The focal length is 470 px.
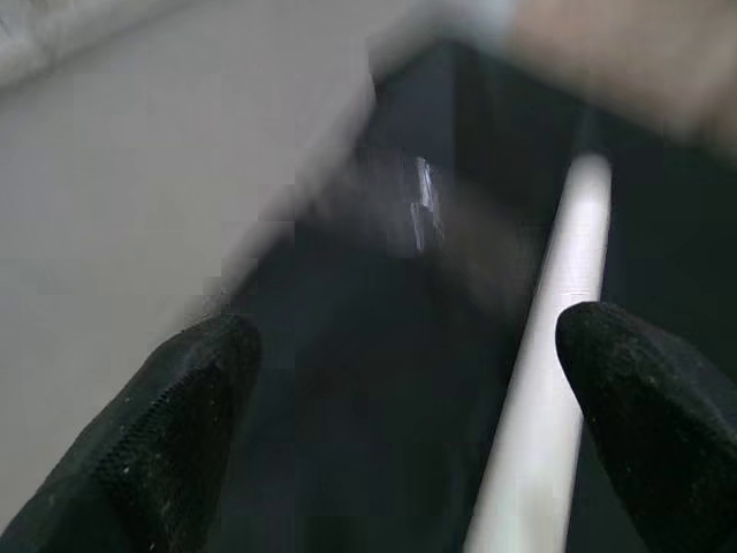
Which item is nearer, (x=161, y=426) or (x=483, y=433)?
(x=161, y=426)

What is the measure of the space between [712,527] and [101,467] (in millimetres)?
77

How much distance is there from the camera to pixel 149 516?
0.198 feet

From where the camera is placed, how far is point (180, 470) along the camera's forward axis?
66 mm

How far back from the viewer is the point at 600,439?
0.265 feet

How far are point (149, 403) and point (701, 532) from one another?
0.249 feet

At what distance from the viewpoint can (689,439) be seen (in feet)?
0.20

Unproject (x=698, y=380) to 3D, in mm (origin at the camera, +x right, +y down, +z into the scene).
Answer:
(46, 15, 65)

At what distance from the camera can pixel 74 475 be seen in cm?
5.5

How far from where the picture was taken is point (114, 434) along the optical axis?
61 mm

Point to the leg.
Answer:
(552, 392)

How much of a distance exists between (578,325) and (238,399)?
0.07 meters

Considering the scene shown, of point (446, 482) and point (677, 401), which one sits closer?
point (677, 401)

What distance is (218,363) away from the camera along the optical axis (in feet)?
0.25

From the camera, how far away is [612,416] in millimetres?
77

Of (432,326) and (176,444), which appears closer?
(176,444)

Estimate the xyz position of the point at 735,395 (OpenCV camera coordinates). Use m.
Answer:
(0.049, 0.016, 0.062)
